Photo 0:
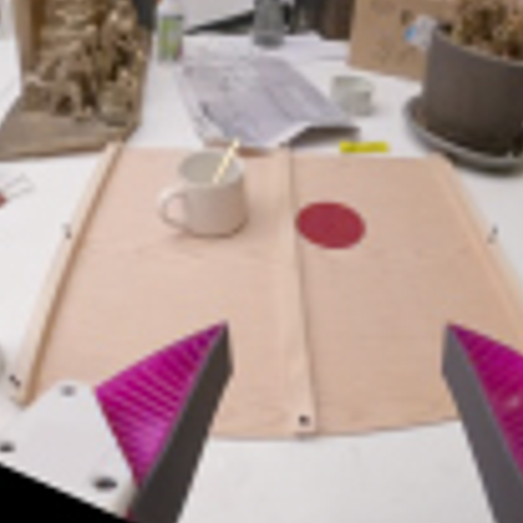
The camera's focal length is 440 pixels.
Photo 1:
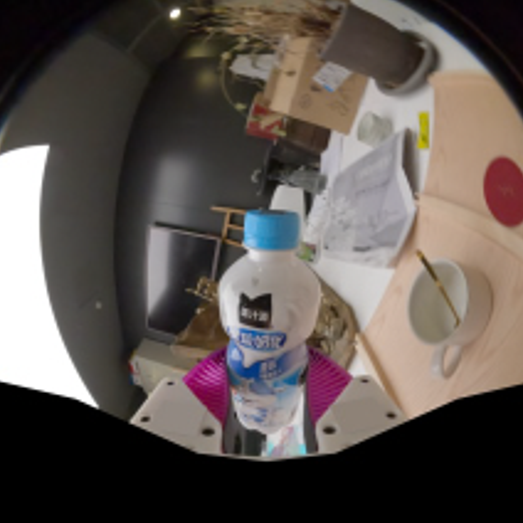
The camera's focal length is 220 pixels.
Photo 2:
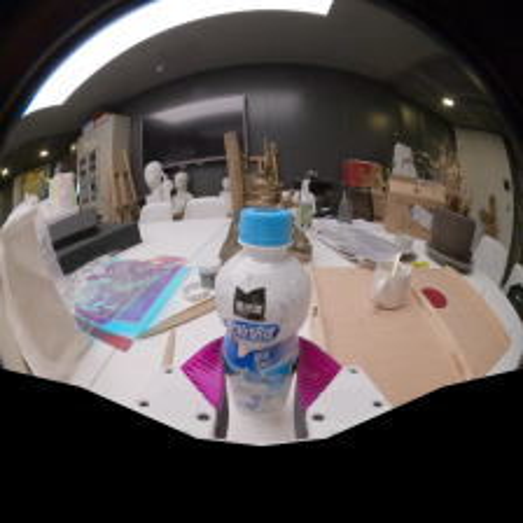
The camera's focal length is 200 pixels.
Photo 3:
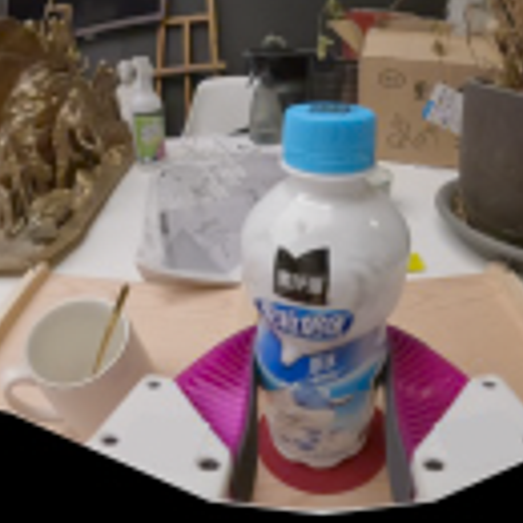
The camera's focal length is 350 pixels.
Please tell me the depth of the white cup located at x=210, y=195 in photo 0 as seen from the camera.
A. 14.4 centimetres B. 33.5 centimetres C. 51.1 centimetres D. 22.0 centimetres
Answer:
C.
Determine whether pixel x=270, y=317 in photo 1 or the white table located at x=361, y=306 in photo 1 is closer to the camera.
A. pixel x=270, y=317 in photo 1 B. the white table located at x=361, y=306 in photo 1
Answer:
A.
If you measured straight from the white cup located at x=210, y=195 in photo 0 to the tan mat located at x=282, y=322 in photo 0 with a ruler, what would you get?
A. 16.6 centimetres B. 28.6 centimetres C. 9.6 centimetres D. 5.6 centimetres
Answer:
A.
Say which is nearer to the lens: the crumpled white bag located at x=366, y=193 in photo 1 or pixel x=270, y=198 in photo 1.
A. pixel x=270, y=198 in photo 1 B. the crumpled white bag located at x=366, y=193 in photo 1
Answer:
B.
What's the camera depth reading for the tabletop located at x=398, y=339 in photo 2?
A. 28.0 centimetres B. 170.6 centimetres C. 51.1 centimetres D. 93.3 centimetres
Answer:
A.
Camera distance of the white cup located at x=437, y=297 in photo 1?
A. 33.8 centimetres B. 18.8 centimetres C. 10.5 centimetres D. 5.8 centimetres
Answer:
B.
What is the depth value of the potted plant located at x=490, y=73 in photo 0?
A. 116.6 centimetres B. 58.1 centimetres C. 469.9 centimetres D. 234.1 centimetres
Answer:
B.
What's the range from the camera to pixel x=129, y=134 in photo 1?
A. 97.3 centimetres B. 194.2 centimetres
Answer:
B.
